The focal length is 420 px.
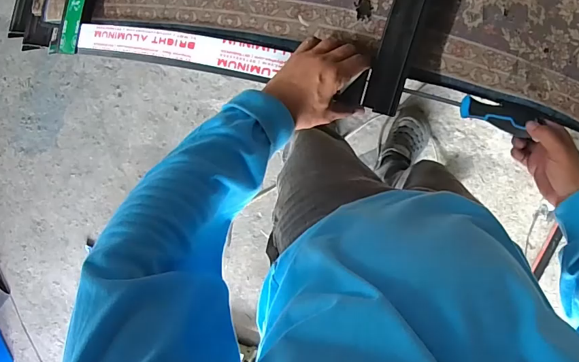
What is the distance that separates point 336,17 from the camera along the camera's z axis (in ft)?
1.595

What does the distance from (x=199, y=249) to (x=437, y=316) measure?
0.206 m

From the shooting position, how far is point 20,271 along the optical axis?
167.6 cm

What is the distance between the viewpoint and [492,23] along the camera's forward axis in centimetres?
44.4

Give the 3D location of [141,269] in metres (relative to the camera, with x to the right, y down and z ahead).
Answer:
(-0.110, 0.060, 0.290)

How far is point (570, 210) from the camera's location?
401 millimetres

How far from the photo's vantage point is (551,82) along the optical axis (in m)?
0.434

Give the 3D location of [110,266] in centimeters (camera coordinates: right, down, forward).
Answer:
(-13.0, 5.4, 27.7)

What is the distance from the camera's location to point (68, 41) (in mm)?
543

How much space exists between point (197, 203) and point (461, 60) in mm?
341

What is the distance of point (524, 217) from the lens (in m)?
1.201

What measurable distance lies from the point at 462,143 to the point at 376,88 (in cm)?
84.2

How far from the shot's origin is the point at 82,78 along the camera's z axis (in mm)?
1418

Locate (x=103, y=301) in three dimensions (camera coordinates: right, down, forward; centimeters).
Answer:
(-12.2, 6.9, 24.1)

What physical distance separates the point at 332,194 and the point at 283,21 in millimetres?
235

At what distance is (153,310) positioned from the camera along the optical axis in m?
0.260
